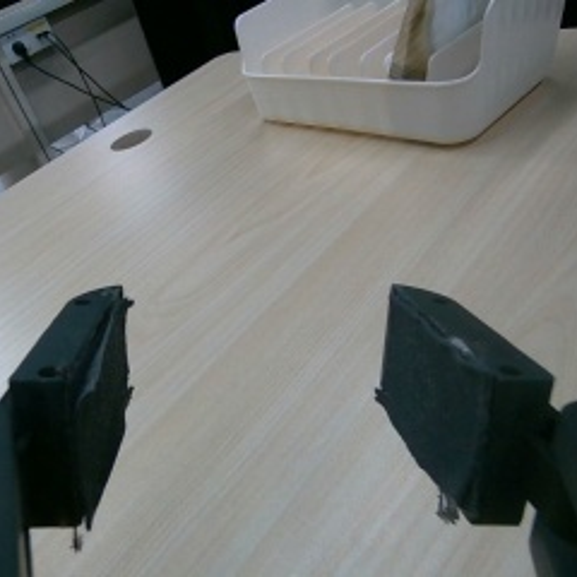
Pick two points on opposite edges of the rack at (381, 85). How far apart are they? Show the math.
True span ≈ 24.2 cm
Edges: (244, 72), (546, 72)
Span in the image = 546 - 244 = 302 px
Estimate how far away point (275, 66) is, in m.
0.479
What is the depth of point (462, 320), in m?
0.087
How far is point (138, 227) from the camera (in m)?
0.417
